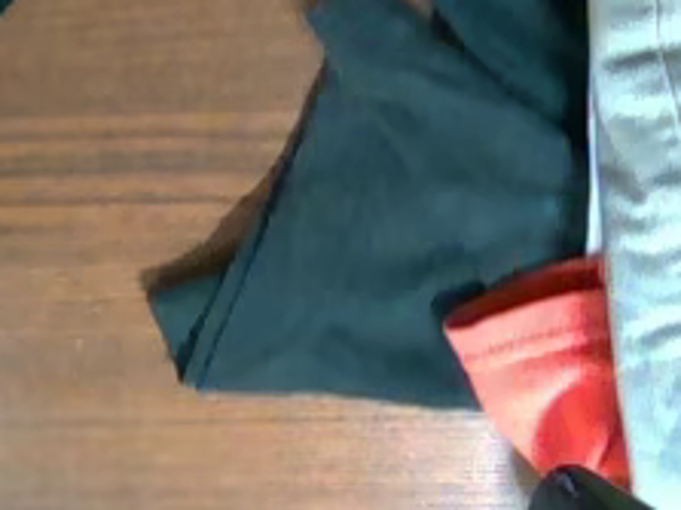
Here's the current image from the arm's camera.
The picture puts point (438,474) at a depth of 33 cm.
Depth-wise, of point (377,508) and point (102,111), the nearer is point (102,111).
Point (517,441) is at a depth of 31 cm.
Looking through the camera, point (597,1) is about 25 cm away.
From the lens, point (676,377) is about 28 cm away.
The distance between the lens and point (447,200) is 28 cm.
